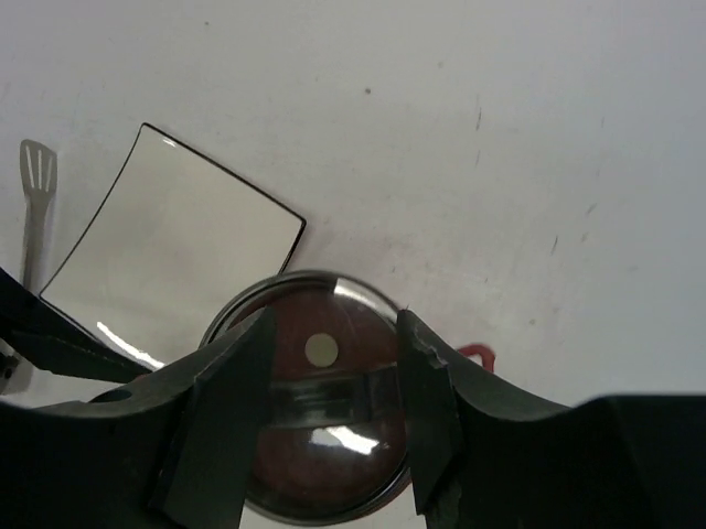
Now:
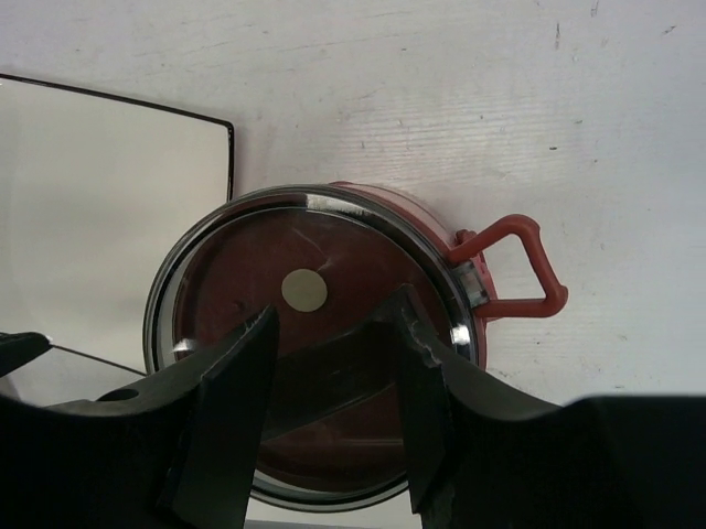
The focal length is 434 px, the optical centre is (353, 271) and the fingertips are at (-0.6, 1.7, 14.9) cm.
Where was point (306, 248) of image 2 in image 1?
[329, 318]
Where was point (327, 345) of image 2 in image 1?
[332, 381]
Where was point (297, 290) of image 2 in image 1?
[316, 349]
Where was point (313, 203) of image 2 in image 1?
[341, 285]
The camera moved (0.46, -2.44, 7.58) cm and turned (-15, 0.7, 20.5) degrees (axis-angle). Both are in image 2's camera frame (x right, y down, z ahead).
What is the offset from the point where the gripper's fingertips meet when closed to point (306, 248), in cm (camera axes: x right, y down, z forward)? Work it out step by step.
In image 1: (329, 318)
Lens distortion: small
Corrected for the turn = (329, 318) rotated by (15, -0.7, -20.5) degrees = (321, 213)
Shift in y = 213 - 248 = -35 px
Pixels from centre = 213 - 271 = -58 px
Depth = (focal length · move down - pixels from centre · move ahead) / shift = (434 · (-2.44) - (-58) · 7.58) / (-35) = (-1058.96 - (-439.64)) / (-35) = -619.32 / (-35) = 17.7 cm
Right of the camera = (x - centre x) · depth / focal length = (306 - 353) · 17.7 / 434 = -1.9 cm
Down from the camera = (y - centre y) · depth / focal length = (248 - 271) · 17.7 / 434 = -0.9 cm
From the fingertips = (right, down, depth) - fingertips = (-1.9, -0.9, 17.7) - (-0.6, 1.7, 14.9) = (-1.3, -2.6, 2.8) cm
Between the fingers? no
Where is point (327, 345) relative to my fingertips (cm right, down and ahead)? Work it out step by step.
In image 1: (332, 381)
Lens distortion: small
Corrected for the turn = (332, 381) rotated by (15, -0.7, -20.5) degrees = (346, 269)
Shift in y = 269 - 345 = -76 px
Pixels from centre = 269 - 271 = -2 px
Depth = (focal length · move down - pixels from centre · move ahead) / shift = (434 · (-2.44) - (-2) · 7.58) / (-76) = (-1058.96 - (-15.16)) / (-76) = -1043.8 / (-76) = 13.7 cm
Right of the camera = (x - centre x) · depth / focal length = (327 - 353) · 13.7 / 434 = -0.8 cm
Down from the camera = (y - centre y) · depth / focal length = (345 - 271) · 13.7 / 434 = 2.3 cm
From the fingertips = (right, down, depth) - fingertips = (-0.8, 2.3, 13.7) - (-0.6, 1.7, 14.9) = (-0.2, 0.6, -1.2) cm
Between the fingers? yes
